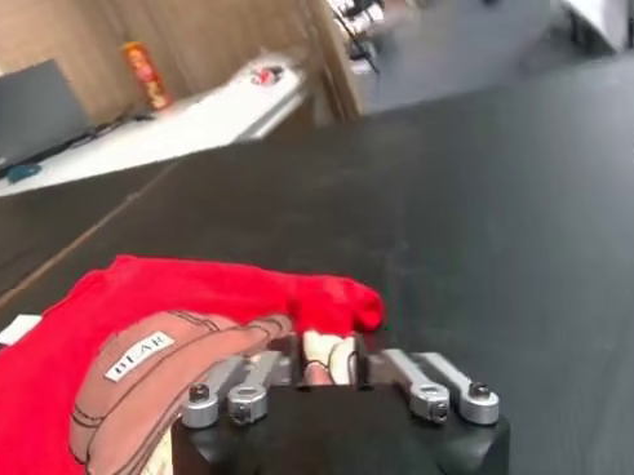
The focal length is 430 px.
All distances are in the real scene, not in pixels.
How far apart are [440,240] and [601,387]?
13.2 centimetres

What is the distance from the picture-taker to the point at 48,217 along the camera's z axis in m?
0.761

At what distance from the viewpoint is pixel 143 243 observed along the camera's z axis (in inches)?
19.01

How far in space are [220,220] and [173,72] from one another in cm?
120.6

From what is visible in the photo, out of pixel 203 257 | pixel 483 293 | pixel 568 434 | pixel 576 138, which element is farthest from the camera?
pixel 203 257

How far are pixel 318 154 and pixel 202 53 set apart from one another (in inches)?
43.66

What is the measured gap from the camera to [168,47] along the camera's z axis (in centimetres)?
140.7

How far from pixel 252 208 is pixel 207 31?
3.756ft

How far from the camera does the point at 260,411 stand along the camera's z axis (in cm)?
14.1

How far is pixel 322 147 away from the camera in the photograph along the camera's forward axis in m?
0.503

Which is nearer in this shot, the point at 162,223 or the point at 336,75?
the point at 162,223

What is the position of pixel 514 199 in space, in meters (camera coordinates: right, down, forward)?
(0.134, -0.026, 0.292)

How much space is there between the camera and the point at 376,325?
0.258 metres

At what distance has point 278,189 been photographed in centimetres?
45.7

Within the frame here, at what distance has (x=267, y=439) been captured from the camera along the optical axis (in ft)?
0.432

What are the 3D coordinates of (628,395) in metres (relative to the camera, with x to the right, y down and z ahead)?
(0.122, 0.062, 0.168)

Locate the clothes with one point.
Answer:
(149, 323)

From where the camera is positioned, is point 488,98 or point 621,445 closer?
point 621,445
